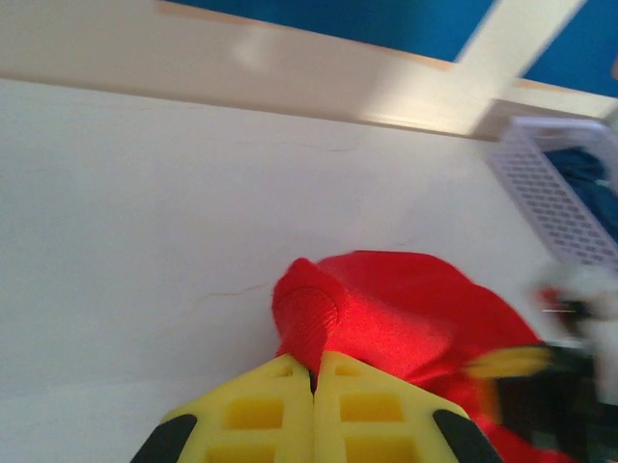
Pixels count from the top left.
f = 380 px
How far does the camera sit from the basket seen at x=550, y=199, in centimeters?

56.5 centimeters.

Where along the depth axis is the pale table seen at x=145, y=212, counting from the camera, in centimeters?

40.4 centimeters.

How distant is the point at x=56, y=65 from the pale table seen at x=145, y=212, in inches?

8.9 inches.

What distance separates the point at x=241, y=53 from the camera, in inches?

19.0 inches.

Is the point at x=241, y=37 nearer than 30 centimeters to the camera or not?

No.

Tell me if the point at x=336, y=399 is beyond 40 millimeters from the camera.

Yes.

